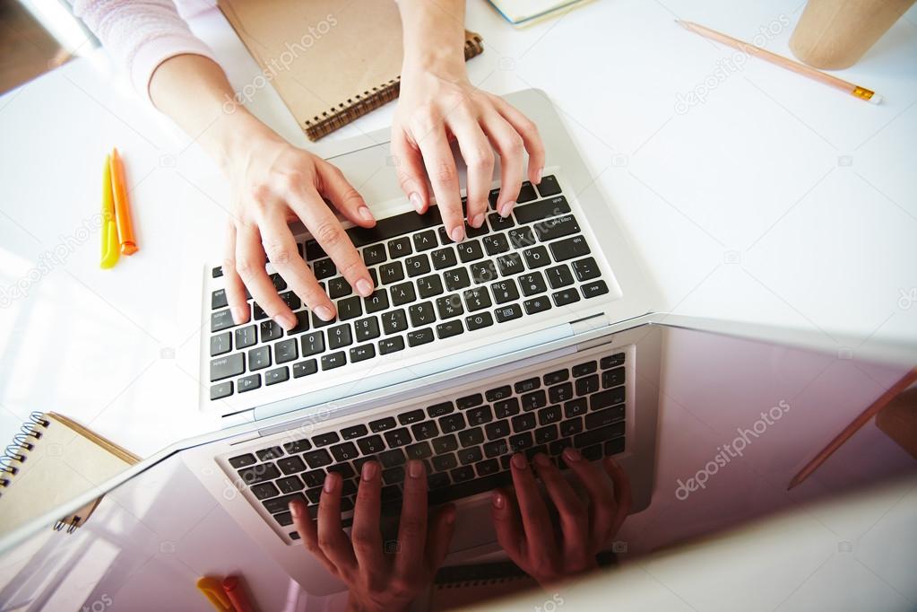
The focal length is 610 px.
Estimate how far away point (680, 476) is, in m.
0.40
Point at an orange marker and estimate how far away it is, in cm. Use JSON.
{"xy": [122, 206], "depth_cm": 50.9}
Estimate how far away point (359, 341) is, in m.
0.42
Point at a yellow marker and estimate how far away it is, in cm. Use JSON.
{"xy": [108, 220], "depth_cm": 50.6}
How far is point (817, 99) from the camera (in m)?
0.49
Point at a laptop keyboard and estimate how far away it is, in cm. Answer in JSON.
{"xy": [412, 291], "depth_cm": 43.3}
